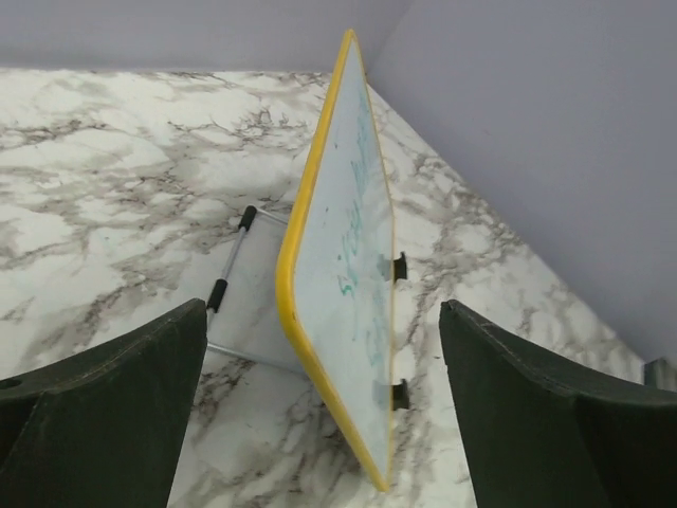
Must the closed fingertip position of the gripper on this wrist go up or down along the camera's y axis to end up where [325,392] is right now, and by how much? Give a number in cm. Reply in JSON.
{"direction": "down", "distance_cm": 3.9}

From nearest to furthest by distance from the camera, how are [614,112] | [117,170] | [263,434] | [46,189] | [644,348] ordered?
[263,434] < [46,189] < [117,170] < [614,112] < [644,348]

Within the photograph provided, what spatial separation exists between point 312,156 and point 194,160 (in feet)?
0.801

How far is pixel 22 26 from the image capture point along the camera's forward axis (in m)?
0.346

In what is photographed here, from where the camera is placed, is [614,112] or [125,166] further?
[614,112]

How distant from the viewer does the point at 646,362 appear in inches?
28.20

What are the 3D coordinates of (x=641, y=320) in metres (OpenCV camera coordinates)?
(0.516, 0.105, 0.704)

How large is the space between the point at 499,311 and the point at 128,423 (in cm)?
50.9

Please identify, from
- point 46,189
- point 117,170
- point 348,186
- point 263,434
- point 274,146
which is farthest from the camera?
point 274,146

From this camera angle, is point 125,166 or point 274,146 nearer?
point 125,166

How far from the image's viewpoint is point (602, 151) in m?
0.650

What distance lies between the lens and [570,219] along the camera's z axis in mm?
709

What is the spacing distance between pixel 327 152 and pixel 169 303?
0.168 metres

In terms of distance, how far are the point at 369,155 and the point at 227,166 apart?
6.13 inches

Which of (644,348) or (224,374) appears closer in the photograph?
(224,374)

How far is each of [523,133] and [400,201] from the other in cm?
30.2

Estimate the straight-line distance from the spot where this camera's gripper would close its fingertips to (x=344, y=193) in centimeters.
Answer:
11.2

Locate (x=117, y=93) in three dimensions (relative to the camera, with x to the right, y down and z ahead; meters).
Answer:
(-0.220, -0.162, 0.403)

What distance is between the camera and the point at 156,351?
0.105 meters

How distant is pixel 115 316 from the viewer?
272 mm

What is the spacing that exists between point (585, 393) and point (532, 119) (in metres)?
0.729

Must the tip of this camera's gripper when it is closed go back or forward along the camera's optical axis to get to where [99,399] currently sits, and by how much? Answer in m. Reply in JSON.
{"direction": "back", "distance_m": 0.067}

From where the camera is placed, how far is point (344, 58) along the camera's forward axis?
0.967 feet

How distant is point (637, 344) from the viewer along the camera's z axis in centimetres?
72.1

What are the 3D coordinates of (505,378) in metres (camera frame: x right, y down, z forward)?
(0.036, 0.026, 0.091)

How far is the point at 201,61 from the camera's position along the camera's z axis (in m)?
0.505

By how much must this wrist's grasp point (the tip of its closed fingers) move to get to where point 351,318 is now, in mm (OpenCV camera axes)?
(12, 14, 81)
